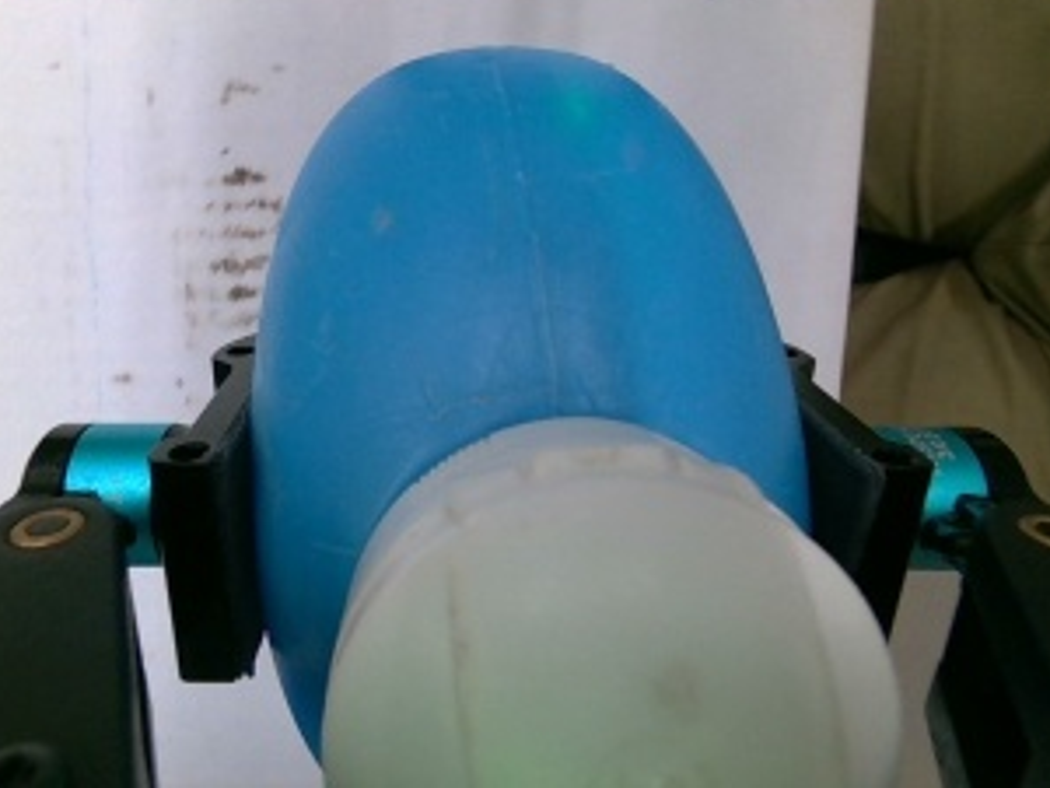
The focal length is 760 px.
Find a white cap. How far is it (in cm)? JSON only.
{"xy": [607, 621], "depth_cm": 5.5}
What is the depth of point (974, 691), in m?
0.07
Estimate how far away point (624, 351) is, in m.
0.08
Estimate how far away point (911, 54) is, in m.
0.40
